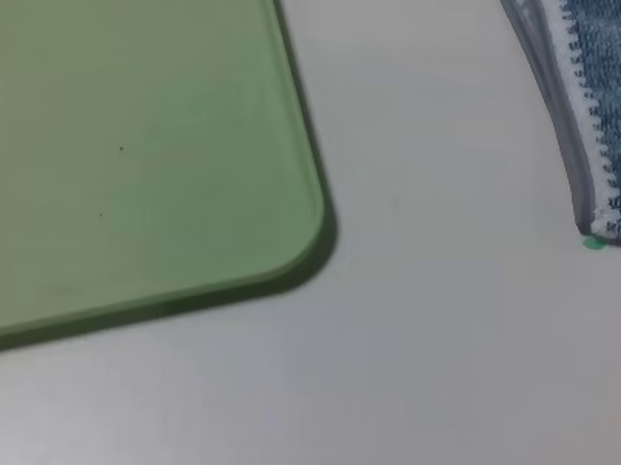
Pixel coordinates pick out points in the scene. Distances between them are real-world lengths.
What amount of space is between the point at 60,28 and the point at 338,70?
144 mm

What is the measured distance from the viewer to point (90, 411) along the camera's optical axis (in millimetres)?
374

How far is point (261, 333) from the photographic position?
0.386 m

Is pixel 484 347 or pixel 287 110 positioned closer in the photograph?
pixel 484 347

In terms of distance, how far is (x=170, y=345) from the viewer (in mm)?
386

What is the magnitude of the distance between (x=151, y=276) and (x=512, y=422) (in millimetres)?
159

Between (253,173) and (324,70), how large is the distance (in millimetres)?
68

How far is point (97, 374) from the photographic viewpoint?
382 mm

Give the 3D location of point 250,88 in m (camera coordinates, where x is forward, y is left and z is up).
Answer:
(0.448, 0.029, 0.069)

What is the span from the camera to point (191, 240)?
408 millimetres

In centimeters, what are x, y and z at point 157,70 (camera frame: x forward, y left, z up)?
(45.6, 7.5, 8.0)

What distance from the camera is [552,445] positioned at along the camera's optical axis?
0.358 metres

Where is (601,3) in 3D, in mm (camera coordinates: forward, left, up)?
(457, -142, 112)

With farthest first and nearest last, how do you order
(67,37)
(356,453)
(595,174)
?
(67,37) > (595,174) > (356,453)

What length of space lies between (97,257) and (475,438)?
175mm

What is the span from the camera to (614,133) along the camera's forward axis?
0.416 metres

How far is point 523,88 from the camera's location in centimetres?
44.1

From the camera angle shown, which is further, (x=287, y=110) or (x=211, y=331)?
(x=287, y=110)

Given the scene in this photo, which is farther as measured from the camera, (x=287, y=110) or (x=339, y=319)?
(x=287, y=110)

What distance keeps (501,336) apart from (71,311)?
6.92 inches

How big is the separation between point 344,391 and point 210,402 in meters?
0.053

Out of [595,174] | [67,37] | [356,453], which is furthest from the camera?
[67,37]

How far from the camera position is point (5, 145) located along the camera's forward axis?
43.9 cm
